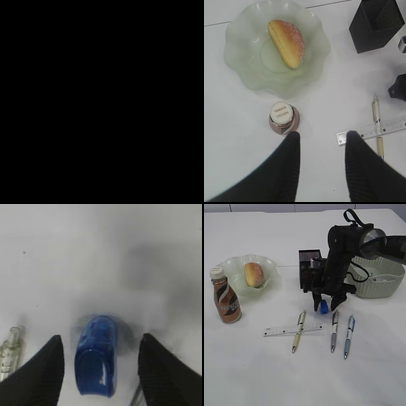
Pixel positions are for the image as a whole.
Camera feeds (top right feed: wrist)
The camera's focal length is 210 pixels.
Measure the gap from the fingertips to the bottle at (x=283, y=117). (Unit: cm) No need to be exact. Format: JSON
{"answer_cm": 19}
